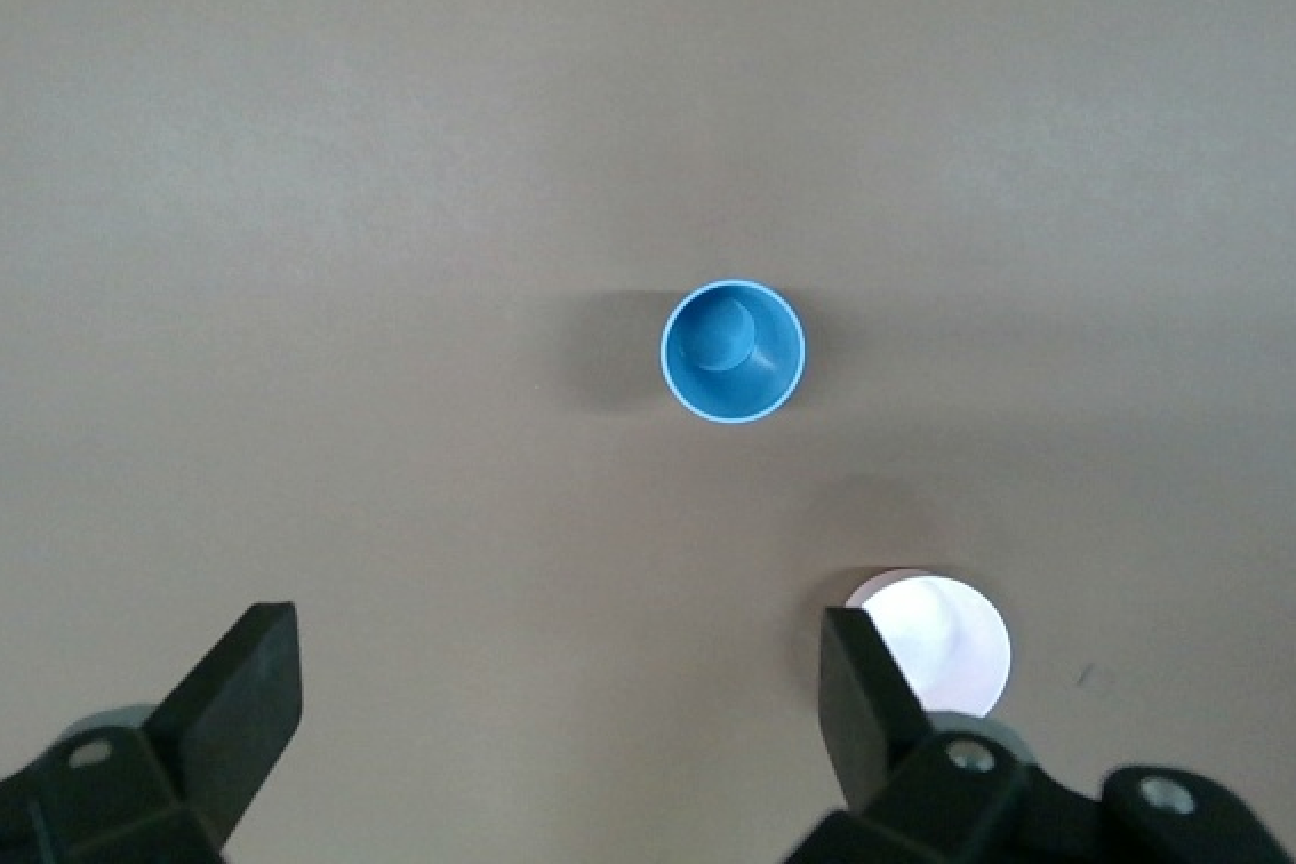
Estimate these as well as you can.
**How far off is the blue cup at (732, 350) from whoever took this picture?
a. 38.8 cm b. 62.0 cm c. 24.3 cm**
b

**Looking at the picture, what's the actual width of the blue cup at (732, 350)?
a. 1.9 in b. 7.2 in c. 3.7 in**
c

